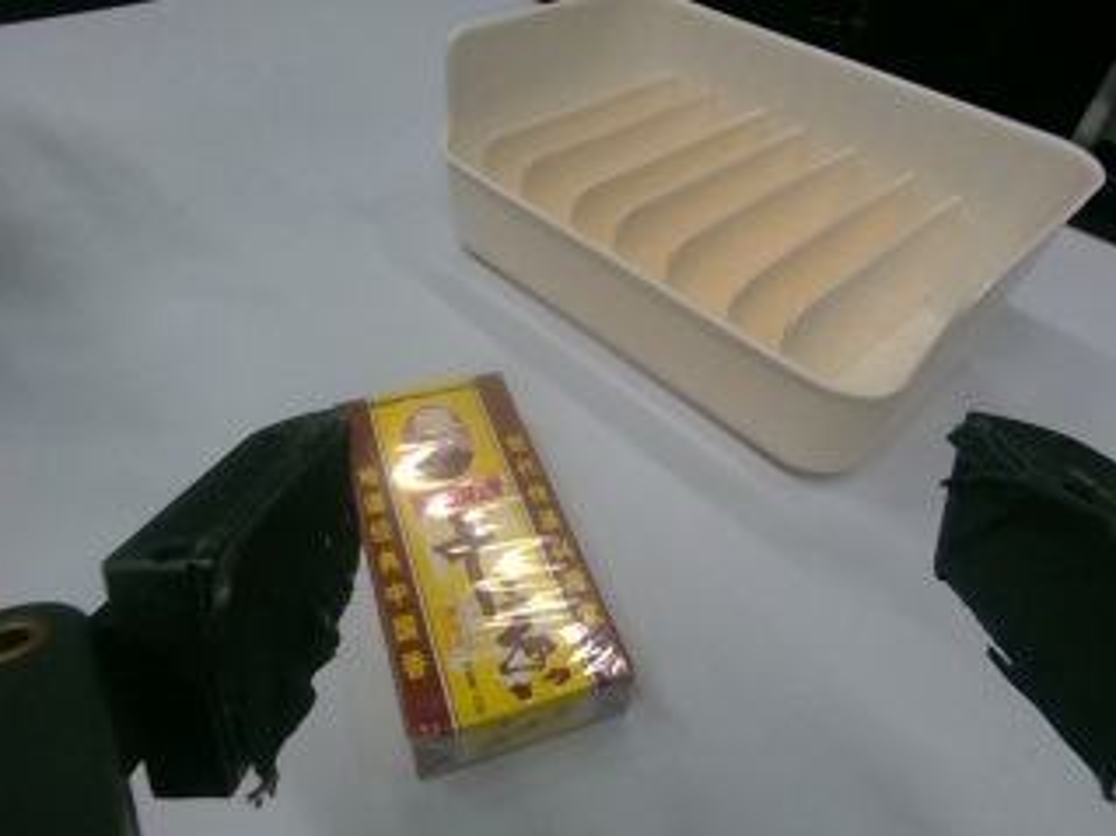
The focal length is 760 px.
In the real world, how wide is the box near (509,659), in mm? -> 58 mm.
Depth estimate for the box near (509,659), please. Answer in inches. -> 7.6 in.
